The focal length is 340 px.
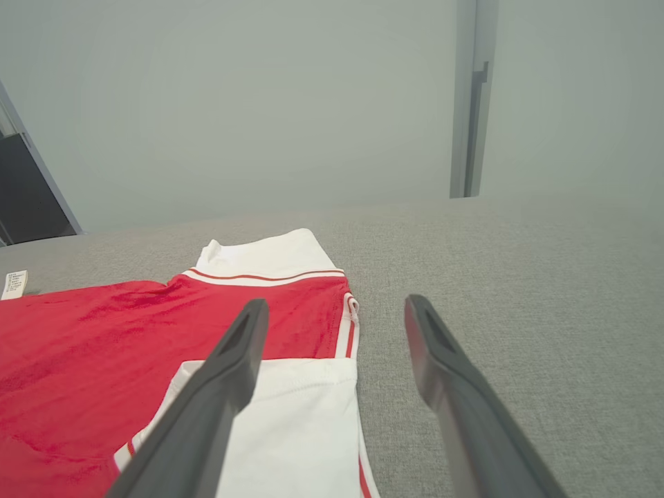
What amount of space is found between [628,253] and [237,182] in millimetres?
716

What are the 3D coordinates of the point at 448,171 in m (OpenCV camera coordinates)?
(0.248, -0.164, 0.745)

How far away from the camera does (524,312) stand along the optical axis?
257mm

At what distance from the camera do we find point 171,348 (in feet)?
0.843

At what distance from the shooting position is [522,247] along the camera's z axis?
0.336 m

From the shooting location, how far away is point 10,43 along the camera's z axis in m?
0.703

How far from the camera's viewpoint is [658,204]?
729 millimetres

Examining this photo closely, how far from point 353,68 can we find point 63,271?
579mm

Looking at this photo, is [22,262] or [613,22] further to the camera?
[613,22]

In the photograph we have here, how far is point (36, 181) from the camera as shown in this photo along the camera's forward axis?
1.560 metres

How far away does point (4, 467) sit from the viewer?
0.196 m

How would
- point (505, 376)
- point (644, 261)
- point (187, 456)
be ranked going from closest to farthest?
point (187, 456)
point (505, 376)
point (644, 261)

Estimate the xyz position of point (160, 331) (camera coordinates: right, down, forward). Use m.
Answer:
(-0.142, 0.068, 0.276)

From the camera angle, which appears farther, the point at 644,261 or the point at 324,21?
the point at 324,21

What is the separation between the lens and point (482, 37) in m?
0.623

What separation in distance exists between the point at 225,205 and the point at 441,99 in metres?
0.531

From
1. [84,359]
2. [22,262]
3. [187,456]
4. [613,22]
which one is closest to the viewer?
[187,456]

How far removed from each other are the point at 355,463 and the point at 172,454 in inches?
5.62

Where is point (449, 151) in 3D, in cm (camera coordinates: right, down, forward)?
(24.3, -20.0, 72.4)

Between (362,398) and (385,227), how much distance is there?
0.766ft

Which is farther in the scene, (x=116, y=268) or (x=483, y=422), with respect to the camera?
(x=116, y=268)

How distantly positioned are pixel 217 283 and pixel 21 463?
18.4 centimetres

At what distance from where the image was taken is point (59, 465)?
0.622 ft
